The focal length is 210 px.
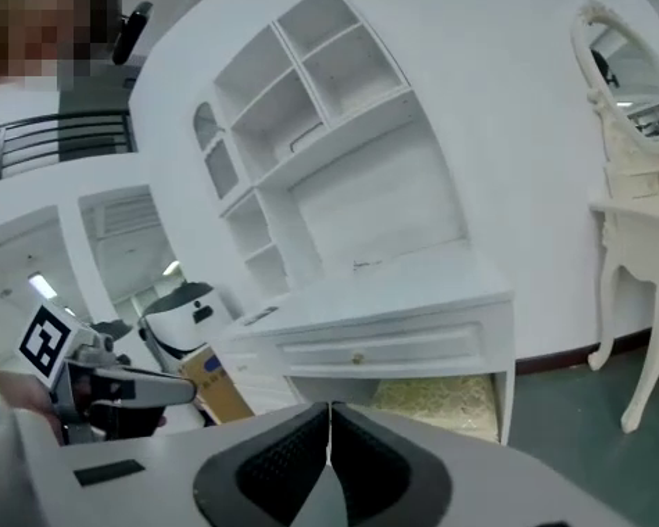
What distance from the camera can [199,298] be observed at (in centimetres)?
133.6

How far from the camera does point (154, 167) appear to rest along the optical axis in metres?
1.871

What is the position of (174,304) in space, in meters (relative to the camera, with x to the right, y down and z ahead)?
(-1.091, 0.253, 1.256)

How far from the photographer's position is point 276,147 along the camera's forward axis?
1.164 metres

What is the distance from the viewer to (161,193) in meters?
1.911

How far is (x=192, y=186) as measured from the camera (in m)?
1.683

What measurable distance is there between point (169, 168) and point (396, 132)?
6.901 ft

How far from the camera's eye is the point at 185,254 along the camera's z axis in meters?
1.956

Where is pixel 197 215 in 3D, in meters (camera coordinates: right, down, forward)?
(-1.183, -0.463, 1.734)

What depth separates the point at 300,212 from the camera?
1.168 meters

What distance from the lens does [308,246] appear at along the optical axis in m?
1.161

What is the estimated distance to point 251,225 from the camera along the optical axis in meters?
1.262

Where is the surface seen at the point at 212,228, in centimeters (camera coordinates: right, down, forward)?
(-99.2, -32.5, 168.1)
